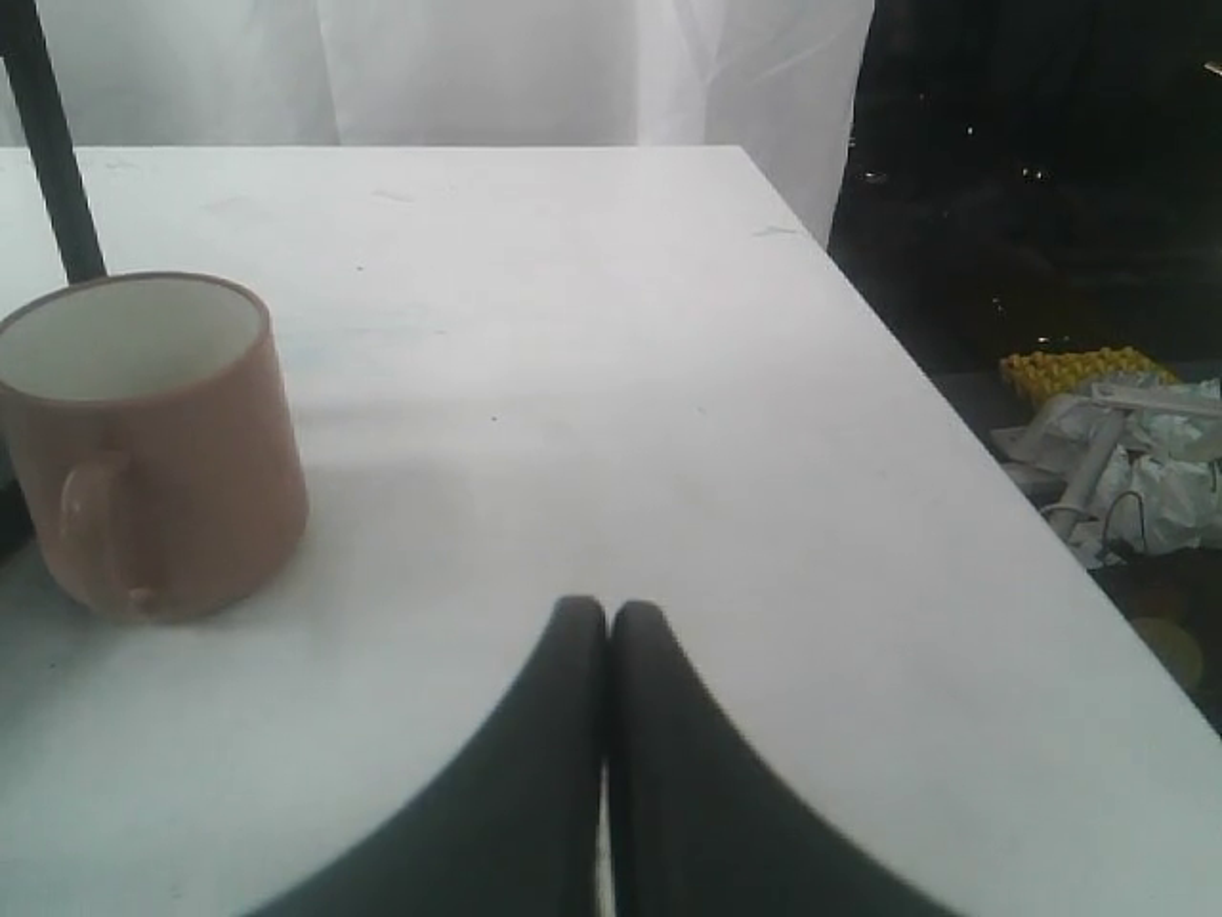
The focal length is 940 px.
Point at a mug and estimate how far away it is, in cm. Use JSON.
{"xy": [153, 444], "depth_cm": 28.4}
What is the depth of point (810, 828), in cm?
7.2
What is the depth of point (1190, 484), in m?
1.069
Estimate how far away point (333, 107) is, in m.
0.807
